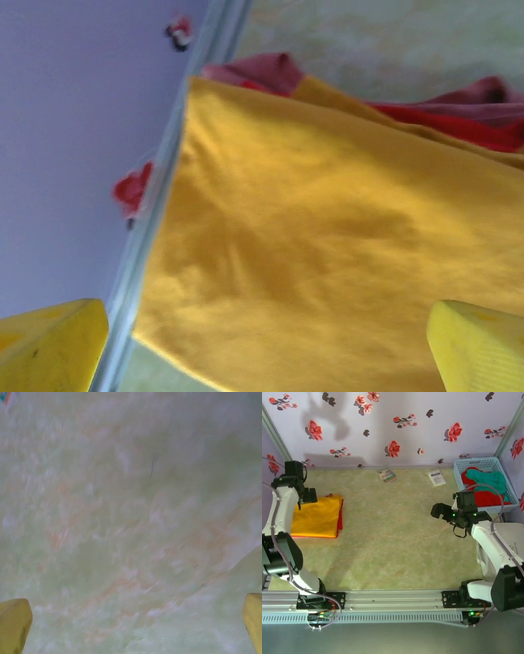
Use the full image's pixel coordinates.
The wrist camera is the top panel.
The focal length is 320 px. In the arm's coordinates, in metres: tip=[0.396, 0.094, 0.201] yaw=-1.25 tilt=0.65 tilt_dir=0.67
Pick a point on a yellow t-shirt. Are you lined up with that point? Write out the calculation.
Yellow t-shirt: pixel (327, 245)
Going straight down, the gripper lands at: (308, 261)
Gap right in the picture ~ 0.012 m
Gap up in the picture ~ 0.010 m
Picture right, in the arm's axes = (cos(yaw), sin(yaw)) = (cos(-1.25), sin(-1.25)) = (0.315, -0.949)
Picture up, in the arm's axes = (-sin(yaw), cos(yaw)) = (0.949, 0.315)
Move = gap right * picture right + gap up * picture up = 0.012 * (0.315, -0.949) + 0.010 * (0.949, 0.315) = (0.013, -0.008) m
Target = tip + move = (0.396, 0.094) + (0.013, -0.008) = (0.409, 0.086) m
Length of the move = sqrt(0.013**2 + (-0.008)**2) = 0.015 m
Lined up (within 0.02 m)? 0.015 < 0.02, so yes
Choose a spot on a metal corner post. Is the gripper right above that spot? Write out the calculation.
Metal corner post: pixel (142, 236)
Going straight down, the gripper lands at: (308, 261)
Gap right in the picture ~ -0.204 m
Gap up in the picture ~ 0.005 m
Picture right, in the arm's axes = (cos(yaw), sin(yaw)) = (cos(-1.25), sin(-1.25)) = (0.315, -0.949)
Picture up, in the arm's axes = (-sin(yaw), cos(yaw)) = (0.949, 0.315)
Move = gap right * picture right + gap up * picture up = -0.204 * (0.315, -0.949) + 0.005 * (0.949, 0.315) = (-0.060, 0.195) m
Target = tip + move = (0.396, 0.094) + (-0.060, 0.195) = (0.336, 0.289) m
Length of the move = sqrt((-0.060)**2 + 0.195**2) = 0.204 m
Lined up (within 0.02 m)? 0.204 >= 0.02, so no
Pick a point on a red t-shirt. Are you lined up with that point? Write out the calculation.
Red t-shirt: pixel (459, 123)
Going straight down, the gripper lands at: (308, 261)
Gap right in the picture ~ 0.092 m
Gap up in the picture ~ 0.087 m
Picture right, in the arm's axes = (cos(yaw), sin(yaw)) = (cos(-1.25), sin(-1.25)) = (0.315, -0.949)
Picture up, in the arm's axes = (-sin(yaw), cos(yaw)) = (0.949, 0.315)
Move = gap right * picture right + gap up * picture up = 0.092 * (0.315, -0.949) + 0.087 * (0.949, 0.315) = (0.112, -0.060) m
Target = tip + move = (0.396, 0.094) + (0.112, -0.060) = (0.508, 0.034) m
Length of the move = sqrt(0.112**2 + (-0.060)**2) = 0.127 m
Lined up (within 0.02 m)? 0.127 >= 0.02, so no
